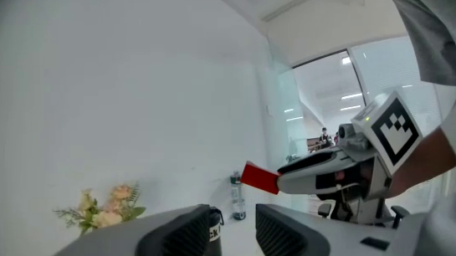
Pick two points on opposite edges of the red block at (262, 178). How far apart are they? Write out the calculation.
Actual size ≈ 5.2 cm
Endpoints: (242, 171), (276, 184)
Apparent size = √((276 - 242)² + (184 - 171)²) = 36 px
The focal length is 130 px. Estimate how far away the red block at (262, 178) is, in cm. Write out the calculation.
Depth = focal length × actual size / apparent size = 130 × 5.2 / 36 = 18.8 cm
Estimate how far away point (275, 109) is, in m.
1.143
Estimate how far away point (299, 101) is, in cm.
159.5
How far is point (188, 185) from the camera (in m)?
0.498
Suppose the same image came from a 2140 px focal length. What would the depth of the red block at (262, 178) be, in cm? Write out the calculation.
Depth = focal length × actual size / apparent size = 2140 × 5.2 / 36 = 309.1 cm
